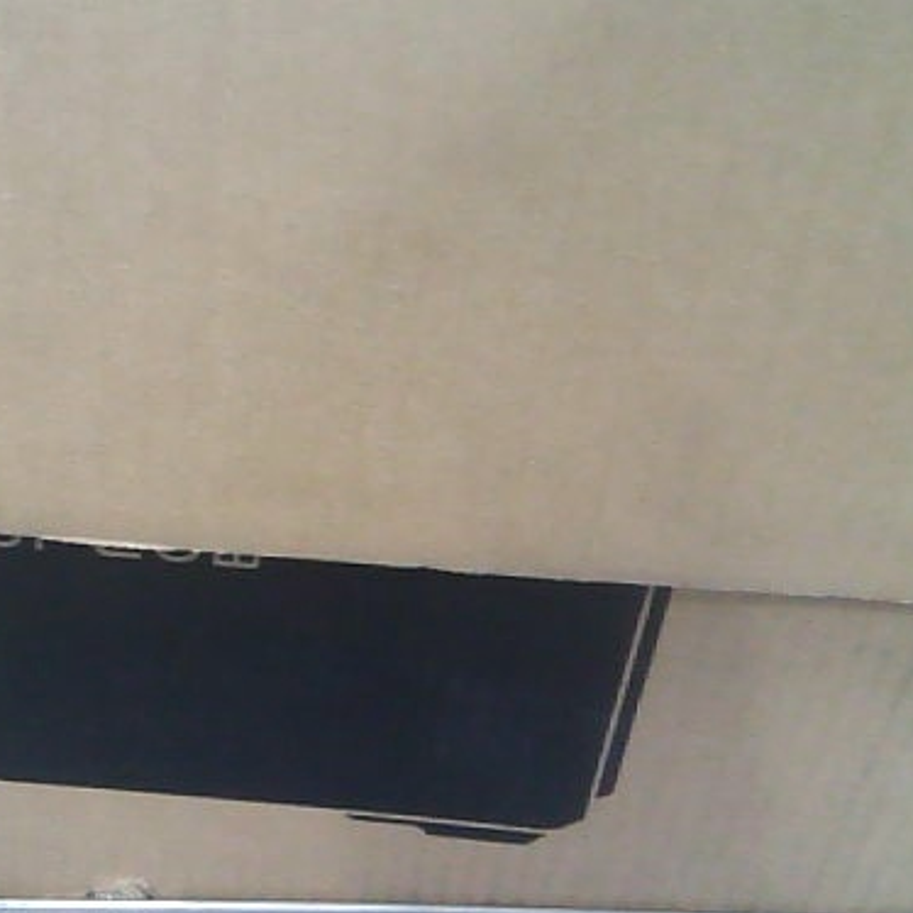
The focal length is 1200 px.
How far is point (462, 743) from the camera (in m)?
0.270
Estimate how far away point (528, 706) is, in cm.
26.3
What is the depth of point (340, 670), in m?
0.262
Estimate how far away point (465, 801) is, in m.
0.279
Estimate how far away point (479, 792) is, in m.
0.277
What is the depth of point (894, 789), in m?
0.272
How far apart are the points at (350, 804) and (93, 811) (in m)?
0.061
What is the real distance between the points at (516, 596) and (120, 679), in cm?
8.8
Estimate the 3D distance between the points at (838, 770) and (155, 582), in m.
0.158
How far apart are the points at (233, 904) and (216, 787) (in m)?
0.036
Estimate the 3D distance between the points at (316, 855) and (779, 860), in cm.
10.9
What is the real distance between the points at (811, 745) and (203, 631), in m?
0.136
